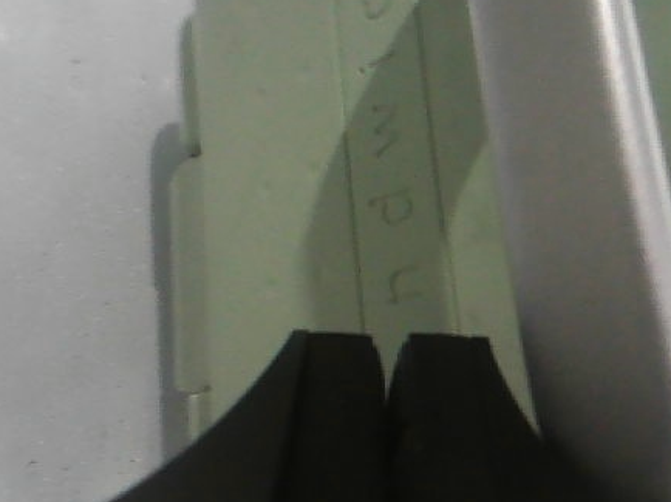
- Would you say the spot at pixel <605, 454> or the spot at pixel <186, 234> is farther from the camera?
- The spot at pixel <186, 234>.
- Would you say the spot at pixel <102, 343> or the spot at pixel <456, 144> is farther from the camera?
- The spot at pixel <102, 343>.
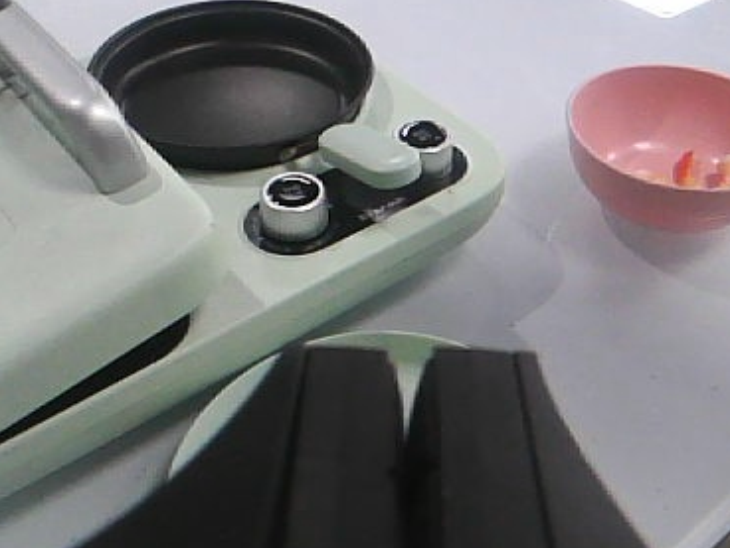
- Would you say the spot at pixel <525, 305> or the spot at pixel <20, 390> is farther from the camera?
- The spot at pixel <525, 305>.
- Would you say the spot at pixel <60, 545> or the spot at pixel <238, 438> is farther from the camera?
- The spot at pixel <60, 545>.
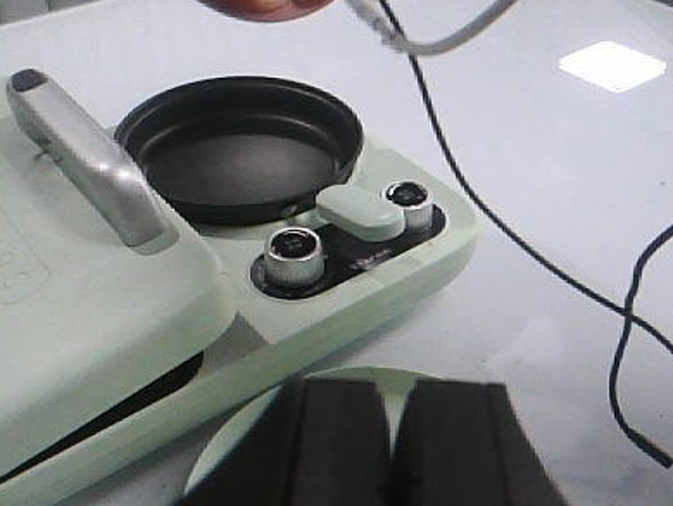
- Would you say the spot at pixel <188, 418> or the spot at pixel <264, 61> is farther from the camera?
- The spot at pixel <264, 61>.
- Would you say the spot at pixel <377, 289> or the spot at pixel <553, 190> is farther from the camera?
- The spot at pixel <553, 190>.
